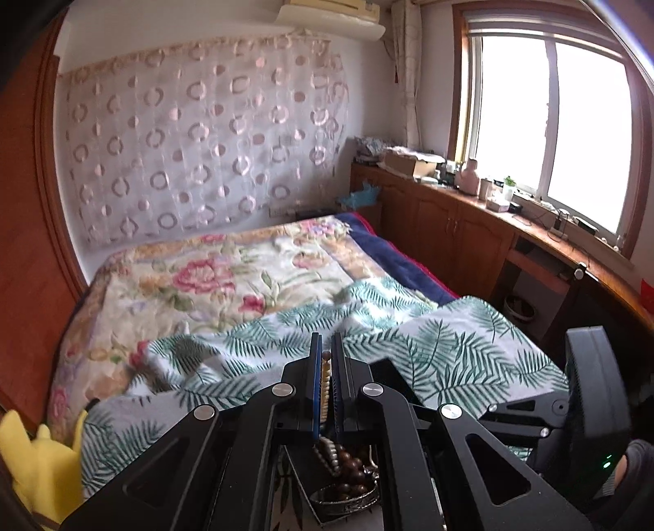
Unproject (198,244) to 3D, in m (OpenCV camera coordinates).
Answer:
(-0.637, -0.168, 1.133)

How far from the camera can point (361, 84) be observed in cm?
168.1

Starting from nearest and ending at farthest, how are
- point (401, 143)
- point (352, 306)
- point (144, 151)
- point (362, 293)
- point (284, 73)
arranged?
point (352, 306), point (362, 293), point (144, 151), point (284, 73), point (401, 143)

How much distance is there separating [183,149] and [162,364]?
1568mm

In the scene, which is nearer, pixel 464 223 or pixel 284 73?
pixel 464 223

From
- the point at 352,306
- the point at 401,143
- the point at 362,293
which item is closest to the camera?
the point at 352,306

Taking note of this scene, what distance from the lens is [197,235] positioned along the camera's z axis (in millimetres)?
1781

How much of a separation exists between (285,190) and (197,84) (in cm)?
113.9

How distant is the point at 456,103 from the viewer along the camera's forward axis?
4.464 feet

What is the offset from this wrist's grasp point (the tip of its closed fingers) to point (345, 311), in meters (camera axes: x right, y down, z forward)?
(0.055, 0.065, 0.604)

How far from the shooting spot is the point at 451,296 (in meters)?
0.87

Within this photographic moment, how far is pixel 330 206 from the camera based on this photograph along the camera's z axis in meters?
2.15

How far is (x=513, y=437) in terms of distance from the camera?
11.7cm

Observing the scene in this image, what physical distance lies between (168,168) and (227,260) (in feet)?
3.47

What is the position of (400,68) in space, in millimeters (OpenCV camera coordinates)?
(614, -1743, 1482)

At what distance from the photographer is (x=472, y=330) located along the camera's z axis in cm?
35.4

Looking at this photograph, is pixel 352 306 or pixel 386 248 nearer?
pixel 352 306

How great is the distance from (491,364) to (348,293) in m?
0.55

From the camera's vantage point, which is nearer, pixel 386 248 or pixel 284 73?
pixel 386 248

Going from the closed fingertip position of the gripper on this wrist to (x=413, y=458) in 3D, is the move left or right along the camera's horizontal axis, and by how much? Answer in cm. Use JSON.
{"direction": "right", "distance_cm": 2.2}

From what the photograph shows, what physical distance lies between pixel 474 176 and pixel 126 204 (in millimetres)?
2428

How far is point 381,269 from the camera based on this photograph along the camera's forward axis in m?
1.03

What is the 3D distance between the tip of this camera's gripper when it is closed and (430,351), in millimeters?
249

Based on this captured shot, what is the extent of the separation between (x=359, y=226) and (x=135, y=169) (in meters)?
1.61

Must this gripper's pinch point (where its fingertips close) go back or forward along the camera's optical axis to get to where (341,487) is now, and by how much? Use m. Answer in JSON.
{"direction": "forward", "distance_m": 0.023}

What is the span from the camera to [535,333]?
122.2cm

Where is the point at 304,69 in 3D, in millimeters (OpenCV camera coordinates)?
(-171, -1601, 1432)
